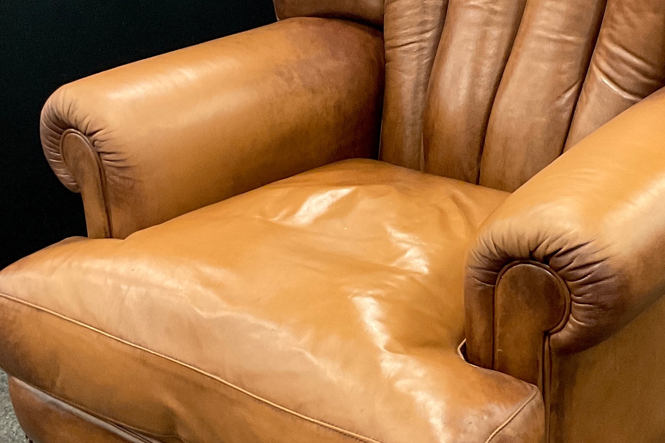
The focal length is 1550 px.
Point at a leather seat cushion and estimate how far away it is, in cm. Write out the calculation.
Pixel: (294, 350)
Opposite edges: (2, 271), (539, 419)
Size in the image = √((539 − 2)² + (419 − 271)²) = 557 px
Real size ≈ 56.3 cm
Depth = focal length × real size ÷ size in the image = 1550 × 56.3 ÷ 557 = 156.7 cm
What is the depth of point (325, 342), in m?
1.505
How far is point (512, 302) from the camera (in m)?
1.463
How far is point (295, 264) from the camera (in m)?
1.627
